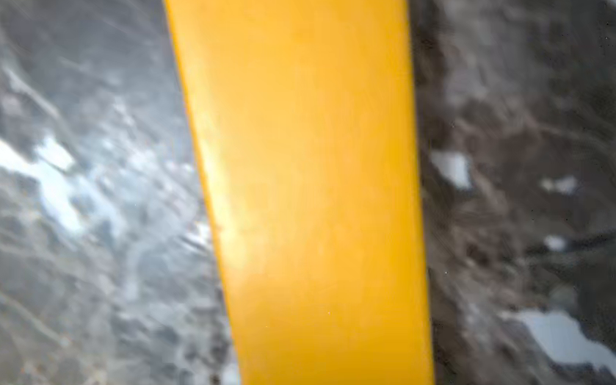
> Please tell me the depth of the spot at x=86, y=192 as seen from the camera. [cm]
8.4 centimetres.
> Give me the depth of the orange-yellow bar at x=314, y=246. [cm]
7.0 centimetres.
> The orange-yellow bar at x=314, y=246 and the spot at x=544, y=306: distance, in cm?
4.4 centimetres.
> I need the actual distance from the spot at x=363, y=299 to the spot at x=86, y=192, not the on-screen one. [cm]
4.8 centimetres.
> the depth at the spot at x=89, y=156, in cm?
8.3 centimetres.
